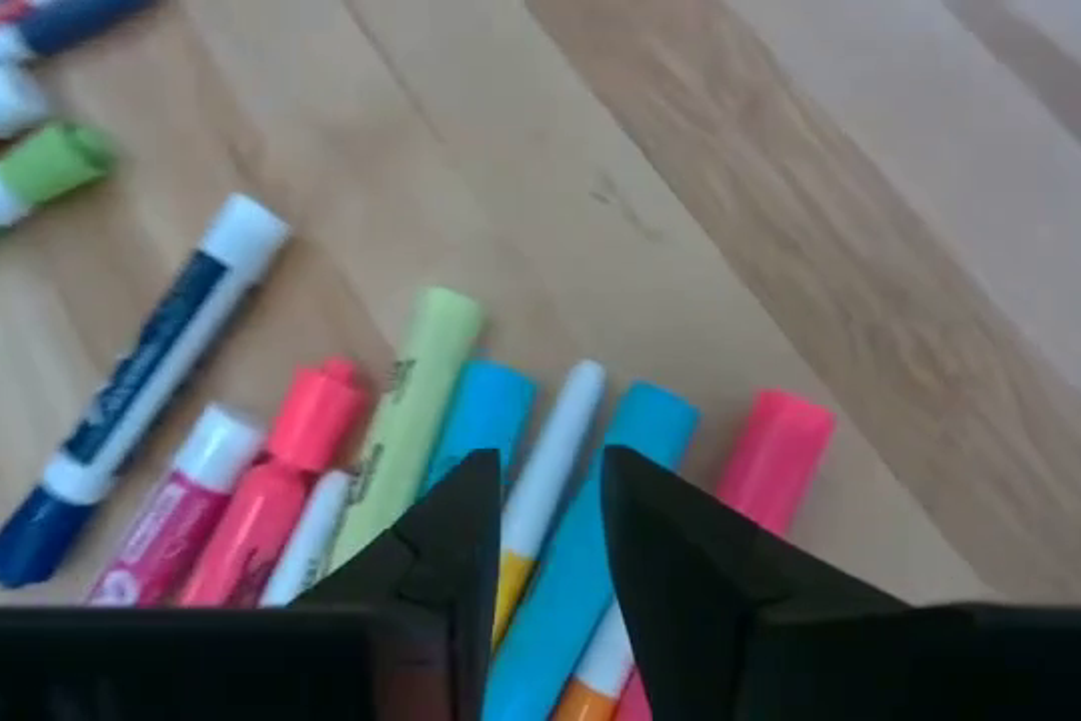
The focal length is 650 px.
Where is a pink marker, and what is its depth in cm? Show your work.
Position in the image: (169, 531)
Endpoints: (148, 501), (206, 537)
Apparent span = sqrt((206 - 148)**2 + (537 - 501)**2) = 68 px
True span ~ 1.7 cm
Depth = focal length * true span / apparent span = 650 * 1.7 / 68 = 16.2 cm
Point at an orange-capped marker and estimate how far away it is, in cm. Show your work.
Position in the image: (325, 399)
Endpoints: (245, 473), (303, 503)
Apparent span = sqrt((303 - 245)**2 + (503 - 473)**2) = 65 px
True span ~ 1.7 cm
Depth = focal length * true span / apparent span = 650 * 1.7 / 65 = 17.0 cm
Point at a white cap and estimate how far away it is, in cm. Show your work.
Position in the image: (219, 449)
Endpoints: (196, 484), (240, 417)
Apparent span = sqrt((240 - 196)**2 + (484 - 417)**2) = 80 px
True span ~ 2.0 cm
Depth = focal length * true span / apparent span = 650 * 2.0 / 80 = 16.2 cm
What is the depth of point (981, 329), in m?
0.16
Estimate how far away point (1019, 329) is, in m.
0.16
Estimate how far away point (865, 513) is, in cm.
15.6
